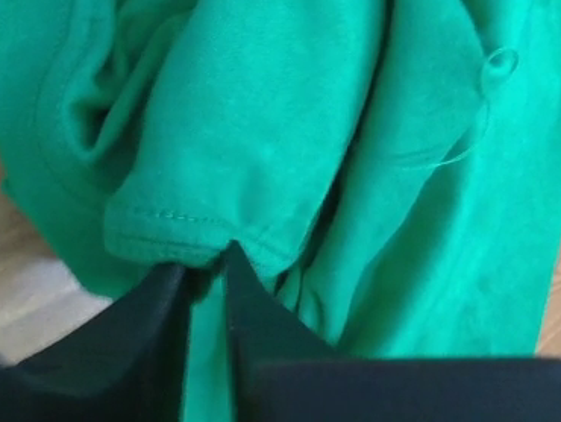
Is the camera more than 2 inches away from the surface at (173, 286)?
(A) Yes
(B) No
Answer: (A) Yes
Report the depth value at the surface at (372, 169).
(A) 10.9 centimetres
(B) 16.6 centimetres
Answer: (B) 16.6 centimetres
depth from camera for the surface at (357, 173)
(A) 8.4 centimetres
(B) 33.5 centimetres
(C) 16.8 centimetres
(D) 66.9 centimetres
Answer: (C) 16.8 centimetres
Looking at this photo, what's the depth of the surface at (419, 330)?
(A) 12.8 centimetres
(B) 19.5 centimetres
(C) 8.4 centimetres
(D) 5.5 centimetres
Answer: (B) 19.5 centimetres
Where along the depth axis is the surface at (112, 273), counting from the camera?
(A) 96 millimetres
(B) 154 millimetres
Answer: (B) 154 millimetres
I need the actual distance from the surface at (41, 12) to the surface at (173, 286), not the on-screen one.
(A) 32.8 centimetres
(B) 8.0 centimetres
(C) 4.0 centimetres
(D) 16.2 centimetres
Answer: (B) 8.0 centimetres
